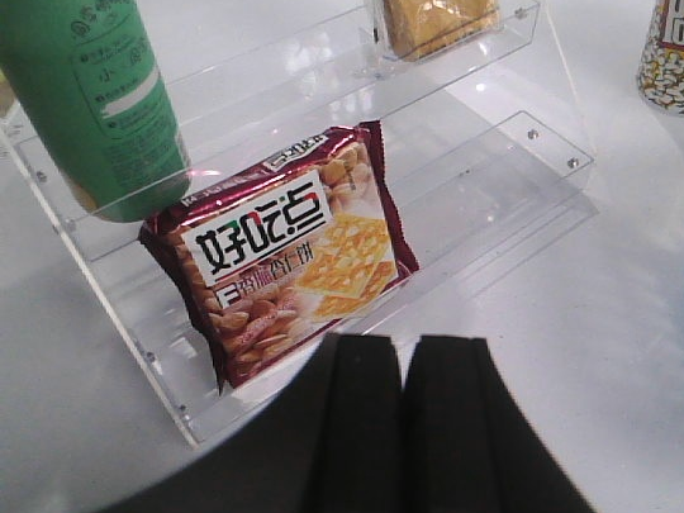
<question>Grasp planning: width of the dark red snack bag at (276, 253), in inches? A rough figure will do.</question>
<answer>About 5 in.</answer>
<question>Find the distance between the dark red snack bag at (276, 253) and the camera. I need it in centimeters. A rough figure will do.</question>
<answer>The camera is 35 cm from the dark red snack bag at (276, 253).</answer>
